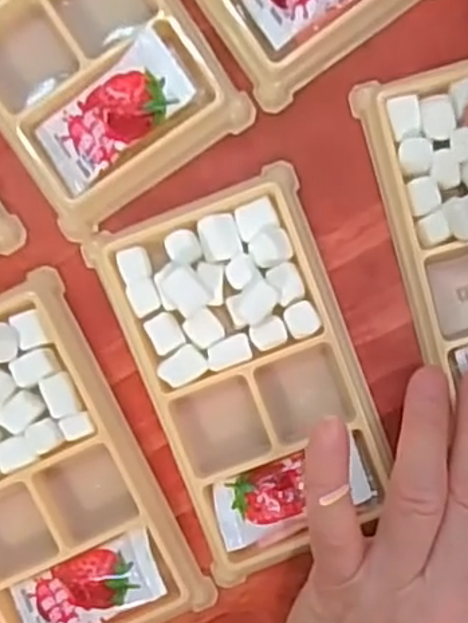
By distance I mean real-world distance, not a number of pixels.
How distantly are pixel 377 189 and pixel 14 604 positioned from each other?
0.675 ft

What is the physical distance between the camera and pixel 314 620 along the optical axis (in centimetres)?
27.4

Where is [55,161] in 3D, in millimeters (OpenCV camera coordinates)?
(-62, -51, 312)

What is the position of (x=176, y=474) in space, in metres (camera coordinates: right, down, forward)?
(-0.022, 0.063, 0.306)

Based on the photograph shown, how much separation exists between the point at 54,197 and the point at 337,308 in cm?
11.0

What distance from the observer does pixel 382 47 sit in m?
0.32

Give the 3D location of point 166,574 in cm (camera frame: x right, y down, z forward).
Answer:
(-2.5, 9.8, 29.2)

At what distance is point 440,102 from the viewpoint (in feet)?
0.97

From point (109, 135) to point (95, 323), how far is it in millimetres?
66

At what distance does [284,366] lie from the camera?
0.31 meters

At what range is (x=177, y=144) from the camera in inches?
12.15

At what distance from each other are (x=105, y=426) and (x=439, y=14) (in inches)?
7.56

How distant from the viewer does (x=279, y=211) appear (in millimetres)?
301

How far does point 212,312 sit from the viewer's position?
30.2 centimetres

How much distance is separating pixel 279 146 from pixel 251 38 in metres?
0.04

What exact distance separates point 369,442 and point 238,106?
0.13 meters

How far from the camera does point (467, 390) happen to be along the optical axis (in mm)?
286

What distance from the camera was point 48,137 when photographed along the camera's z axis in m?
0.31
